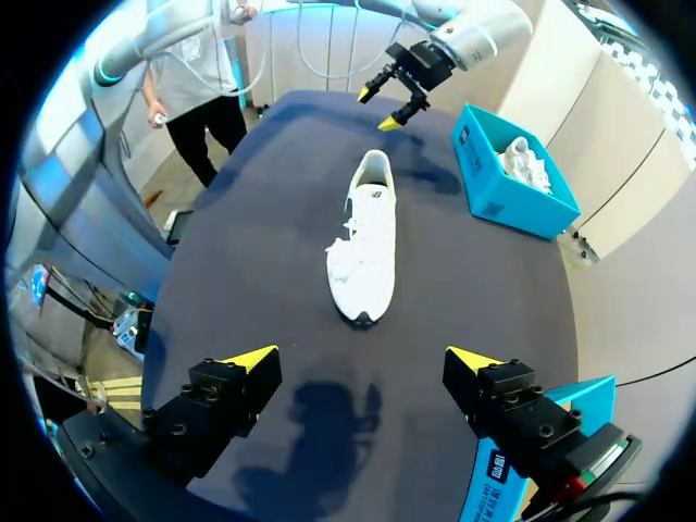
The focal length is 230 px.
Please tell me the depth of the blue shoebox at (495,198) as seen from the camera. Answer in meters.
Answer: approx. 0.423m
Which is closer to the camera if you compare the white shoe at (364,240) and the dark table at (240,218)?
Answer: the white shoe
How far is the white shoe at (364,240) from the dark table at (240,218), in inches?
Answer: approx. 10.9in
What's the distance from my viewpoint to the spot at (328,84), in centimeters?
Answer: approx. 164.0cm
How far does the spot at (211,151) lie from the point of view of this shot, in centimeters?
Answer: approx. 158.2cm
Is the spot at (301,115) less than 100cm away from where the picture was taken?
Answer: yes
